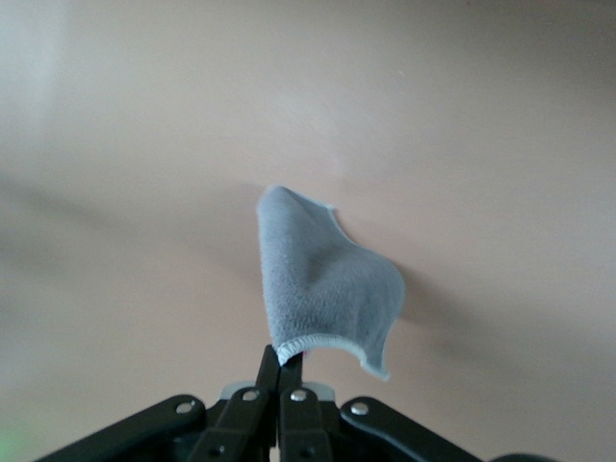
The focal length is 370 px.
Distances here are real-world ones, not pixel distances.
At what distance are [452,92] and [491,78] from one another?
4.0 cm

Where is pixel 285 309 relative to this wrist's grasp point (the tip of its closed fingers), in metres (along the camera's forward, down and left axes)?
(0.010, -0.024, 0.001)

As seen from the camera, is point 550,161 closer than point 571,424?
Yes

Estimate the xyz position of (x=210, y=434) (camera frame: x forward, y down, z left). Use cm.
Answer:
(9.3, 5.1, 2.5)

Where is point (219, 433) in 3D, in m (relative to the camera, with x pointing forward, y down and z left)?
(0.093, 0.051, 0.023)

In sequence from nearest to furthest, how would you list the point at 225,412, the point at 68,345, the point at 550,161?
the point at 225,412, the point at 550,161, the point at 68,345

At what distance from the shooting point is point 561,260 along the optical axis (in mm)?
397

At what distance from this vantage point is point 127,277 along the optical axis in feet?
1.801

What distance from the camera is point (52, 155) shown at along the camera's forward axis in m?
0.548

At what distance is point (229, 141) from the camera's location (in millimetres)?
474

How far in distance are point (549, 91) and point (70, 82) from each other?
0.605 metres

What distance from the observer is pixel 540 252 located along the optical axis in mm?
401

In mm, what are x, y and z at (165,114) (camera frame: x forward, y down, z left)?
(490, -157, 192)

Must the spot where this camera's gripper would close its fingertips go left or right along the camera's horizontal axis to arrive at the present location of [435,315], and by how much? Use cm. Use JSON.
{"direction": "right", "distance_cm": 15.9}

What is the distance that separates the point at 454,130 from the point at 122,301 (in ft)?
1.688

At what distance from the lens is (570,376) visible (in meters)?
0.412

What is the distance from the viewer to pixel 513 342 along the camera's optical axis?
422 millimetres

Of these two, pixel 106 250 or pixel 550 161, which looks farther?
pixel 106 250

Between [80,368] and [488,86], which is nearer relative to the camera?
[488,86]

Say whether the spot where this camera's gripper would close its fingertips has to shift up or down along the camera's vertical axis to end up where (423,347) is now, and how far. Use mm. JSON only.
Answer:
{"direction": "down", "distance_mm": 80}

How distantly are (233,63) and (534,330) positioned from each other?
47.4 centimetres

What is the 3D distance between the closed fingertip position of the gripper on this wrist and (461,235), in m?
0.318

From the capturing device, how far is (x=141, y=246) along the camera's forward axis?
1.751 feet

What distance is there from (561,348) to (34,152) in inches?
29.65

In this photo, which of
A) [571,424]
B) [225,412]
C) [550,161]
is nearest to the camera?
[225,412]

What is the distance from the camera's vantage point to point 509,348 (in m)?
0.424
